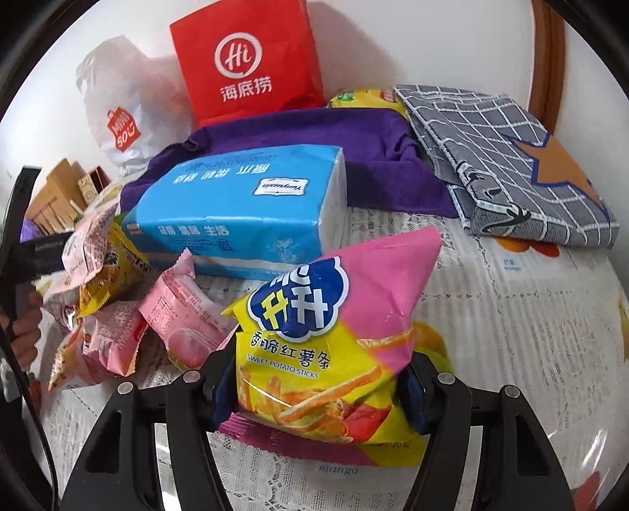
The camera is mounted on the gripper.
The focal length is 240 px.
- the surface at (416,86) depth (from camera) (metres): 0.30
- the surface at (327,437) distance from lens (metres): 0.07
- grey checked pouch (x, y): (503,165)
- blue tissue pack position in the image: (244,212)
